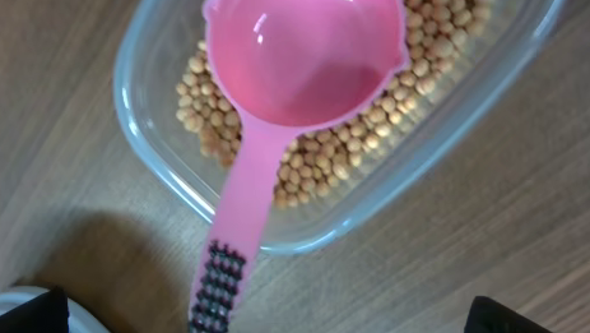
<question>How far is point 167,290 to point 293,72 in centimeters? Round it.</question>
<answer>18</answer>
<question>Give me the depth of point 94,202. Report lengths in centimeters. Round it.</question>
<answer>27</answer>
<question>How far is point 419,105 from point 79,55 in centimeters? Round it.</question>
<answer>21</answer>
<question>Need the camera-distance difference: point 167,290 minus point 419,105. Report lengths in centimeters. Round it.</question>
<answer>10</answer>
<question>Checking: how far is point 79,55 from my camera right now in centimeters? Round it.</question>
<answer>25</answer>
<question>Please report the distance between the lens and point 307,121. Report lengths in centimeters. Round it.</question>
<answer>16</answer>
